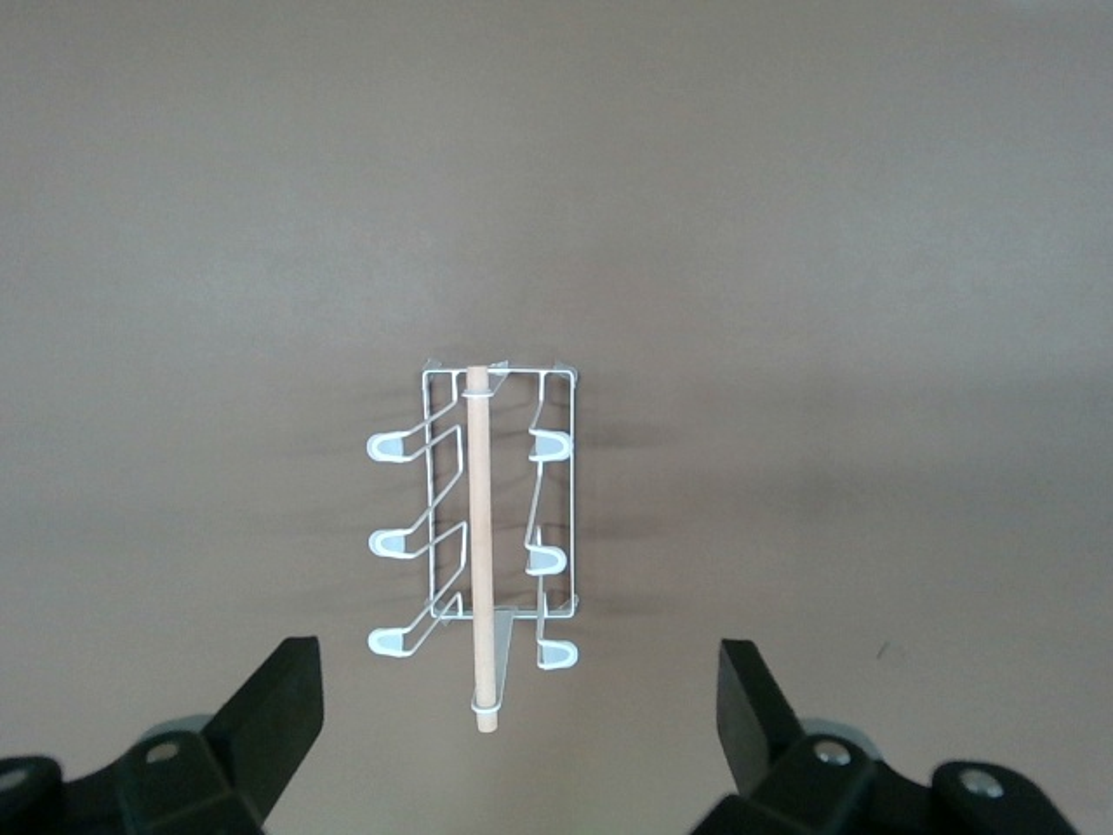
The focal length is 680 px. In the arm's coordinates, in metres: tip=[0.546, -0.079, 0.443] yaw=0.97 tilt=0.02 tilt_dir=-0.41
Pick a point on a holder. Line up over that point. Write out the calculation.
Holder: at (477, 538)
Where the gripper would land: (549, 442)
Gap right in the image ~ -0.045 m
Gap up in the image ~ -0.039 m
Image right, in the arm's axes = (cos(yaw), sin(yaw)) = (cos(0.97), sin(0.97)) = (0.565, 0.825)
Image up, in the arm's axes = (-sin(yaw), cos(yaw)) = (-0.825, 0.565)
Move = gap right * image right + gap up * image up = -0.045 * (0.565, 0.825) + (-0.039) * (-0.825, 0.565) = (0.007, -0.059) m
Goal = tip + move = (0.546, -0.079) + (0.007, -0.059) = (0.553, -0.138) m
Distance to move = sqrt(0.007**2 + (-0.059)**2) = 0.059 m
Lined up to begin with (within 0.02 m)? 0.059 >= 0.02, so no
